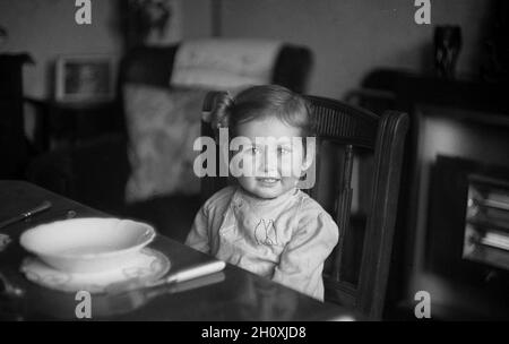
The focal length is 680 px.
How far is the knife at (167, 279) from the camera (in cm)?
96.6
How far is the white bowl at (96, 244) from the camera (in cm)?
104.8
